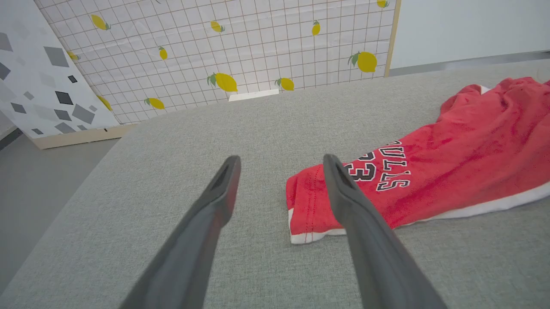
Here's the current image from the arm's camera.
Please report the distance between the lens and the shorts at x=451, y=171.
~182 millimeters
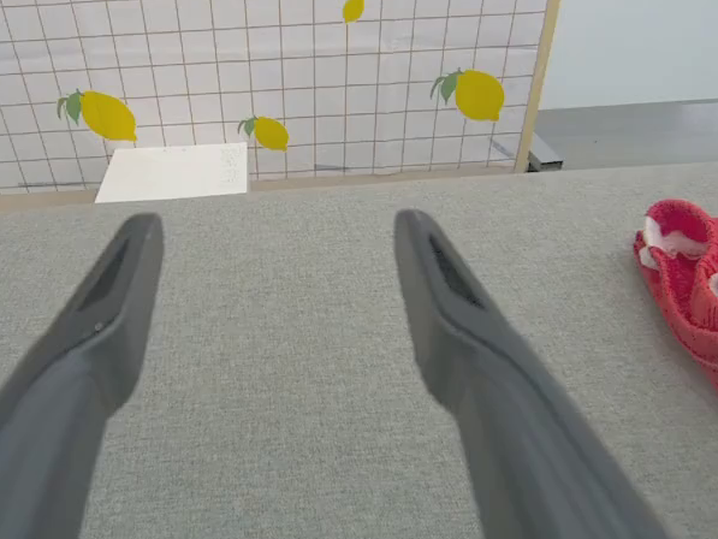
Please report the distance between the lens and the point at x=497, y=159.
~1039 millimeters
